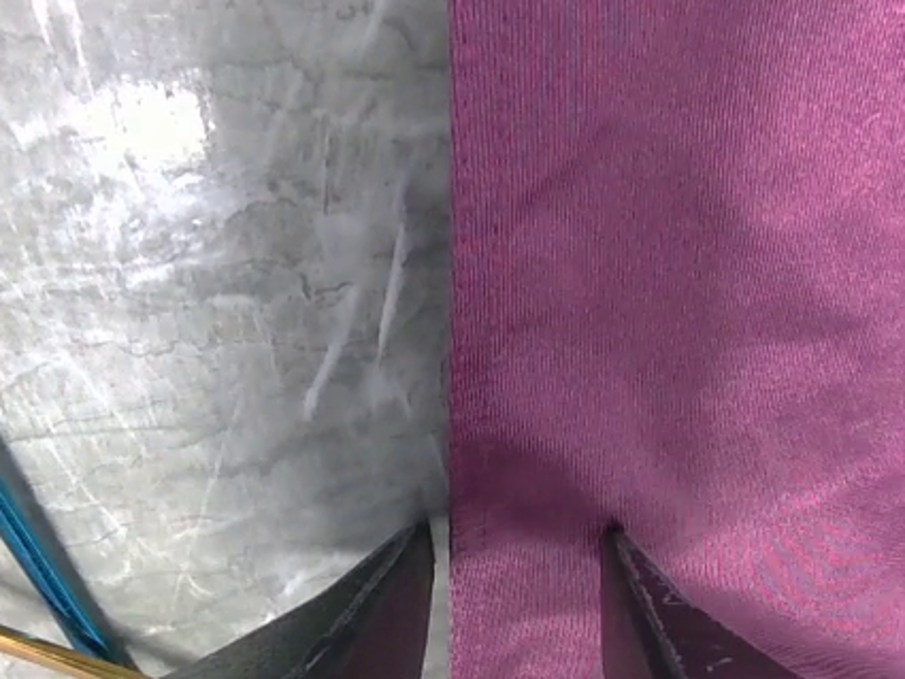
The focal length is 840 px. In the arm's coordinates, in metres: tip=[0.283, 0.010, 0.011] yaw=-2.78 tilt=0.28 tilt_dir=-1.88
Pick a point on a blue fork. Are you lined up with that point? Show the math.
Blue fork: pixel (18, 526)
Spot straight below the gripper: (512, 540)
Error right in the image ≈ -0.077 m
Error up in the image ≈ 0.017 m
Image right, in the arm's axes = (cos(yaw), sin(yaw)) = (cos(-2.78), sin(-2.78)) = (-0.935, -0.354)
Image up, in the arm's axes = (-sin(yaw), cos(yaw)) = (0.354, -0.935)
Move = error right * image right + error up * image up = -0.077 * (-0.935, -0.354) + 0.017 * (0.354, -0.935) = (0.078, 0.011) m
Goal = tip + move = (0.283, 0.010) + (0.078, 0.011) = (0.361, 0.021) m
Distance to move = sqrt(0.078^2 + 0.011^2) = 0.079 m
Lined up (within 0.02 m)? 0.079 >= 0.02, so no
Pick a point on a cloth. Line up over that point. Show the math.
Cloth: pixel (844, 218)
Spot straight below the gripper: (512, 540)
Error right in the image ≈ 0.050 m
Error up in the image ≈ 0.057 m
Image right, in the arm's axes = (cos(yaw), sin(yaw)) = (cos(-2.78), sin(-2.78)) = (-0.935, -0.354)
Image up, in the arm's axes = (-sin(yaw), cos(yaw)) = (0.354, -0.935)
Move = error right * image right + error up * image up = 0.050 * (-0.935, -0.354) + 0.057 * (0.354, -0.935) = (-0.027, -0.071) m
Goal = tip + move = (0.283, 0.010) + (-0.027, -0.071) = (0.256, -0.061) m
Distance to move = sqrt((-0.027)^2 + (-0.071)^2) = 0.076 m
Lined up before the move (within 0.02 m)? 0.076 >= 0.02, so no
